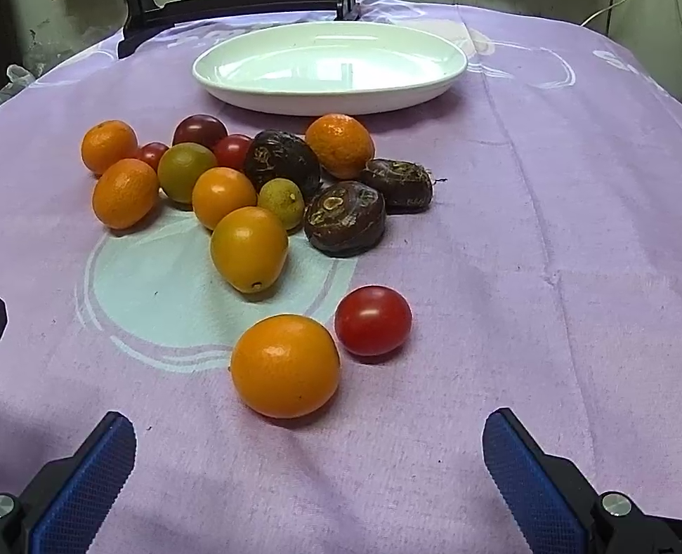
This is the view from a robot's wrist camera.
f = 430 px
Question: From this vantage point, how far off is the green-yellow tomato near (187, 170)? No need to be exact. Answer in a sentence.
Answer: The depth at the green-yellow tomato near (187, 170) is 240 millimeters.

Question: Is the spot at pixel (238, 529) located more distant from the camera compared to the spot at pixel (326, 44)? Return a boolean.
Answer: False

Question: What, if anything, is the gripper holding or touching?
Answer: The gripper is not holding or touching anything.

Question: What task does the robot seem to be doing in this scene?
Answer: Picking up or sorting small produce

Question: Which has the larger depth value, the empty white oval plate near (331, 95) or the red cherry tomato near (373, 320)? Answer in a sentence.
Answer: Out of the empty white oval plate near (331, 95) and the red cherry tomato near (373, 320), the one further from the camera is the empty white oval plate.

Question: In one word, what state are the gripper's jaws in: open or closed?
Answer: Open

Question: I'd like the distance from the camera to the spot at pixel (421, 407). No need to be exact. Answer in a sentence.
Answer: The spot at pixel (421, 407) has a depth from the camera of 160 millimeters.

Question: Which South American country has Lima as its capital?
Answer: Peru

